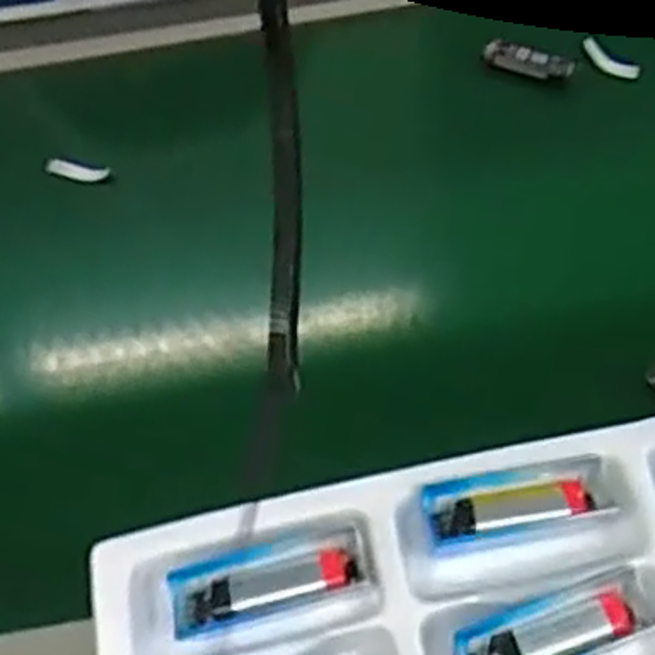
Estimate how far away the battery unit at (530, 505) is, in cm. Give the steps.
Opposite edges: (421, 516), (608, 476)
True size: about 8.2 cm
Size in the image = sqrt((608 - 421)^2 + (516 - 476)^2) = 191 px
Focal length: about 1020 px
Depth = focal length * true size / size in the image = 1020 * 8.2 / 191 = 43.8 cm
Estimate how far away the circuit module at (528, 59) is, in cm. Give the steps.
Opposite edges: (483, 48), (572, 74)
True size: about 6.6 cm
Size in the image = sqrt((572 - 483)^2 + (74 - 48)^2) = 93 px
Depth = focal length * true size / size in the image = 1020 * 6.6 / 93 = 72.4 cm
